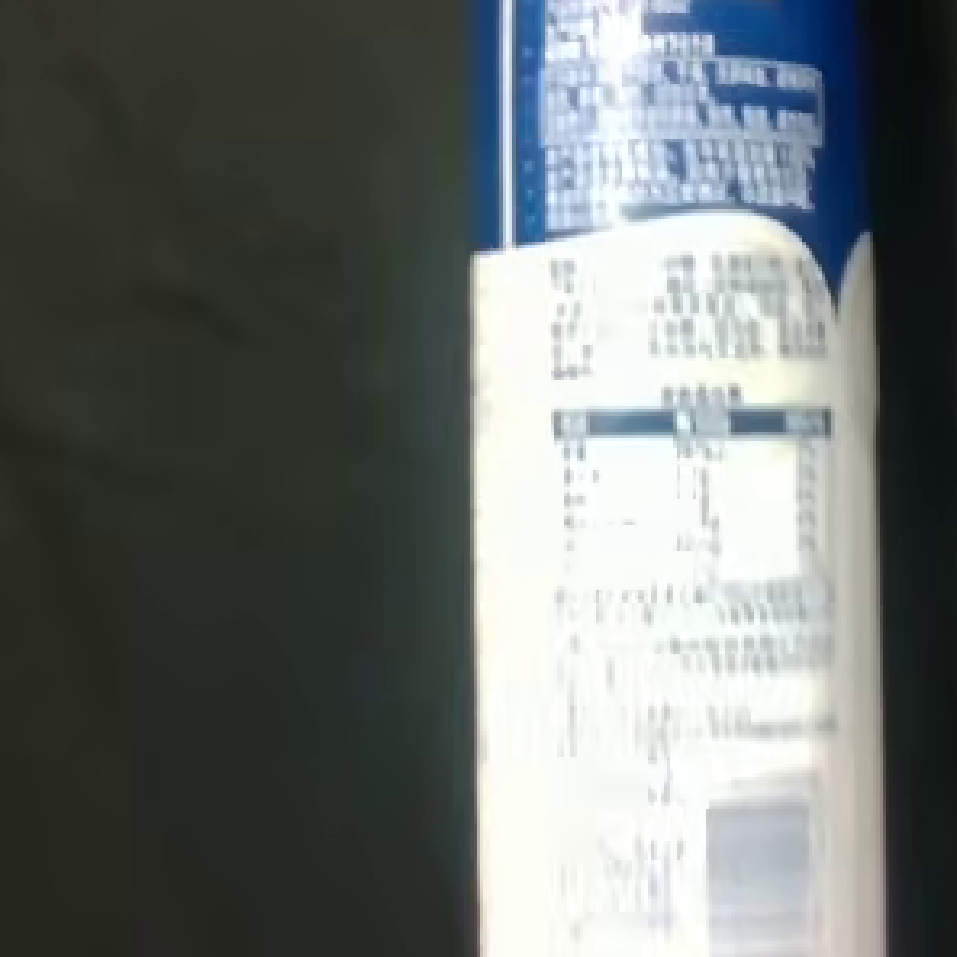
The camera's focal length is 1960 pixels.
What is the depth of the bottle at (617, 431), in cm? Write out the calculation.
Physical size ~ 4.8 cm
Edge pixels: (473, 434), (875, 427)
Size in the image = sqrt((875 - 473)**2 + (434 - 427)**2) = 402 px
Depth = focal length * physical size / size in the image = 1960 * 4.8 / 402 = 23.4 cm
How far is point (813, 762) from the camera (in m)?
0.224
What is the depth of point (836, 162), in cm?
22.6
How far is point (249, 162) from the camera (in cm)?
27.2
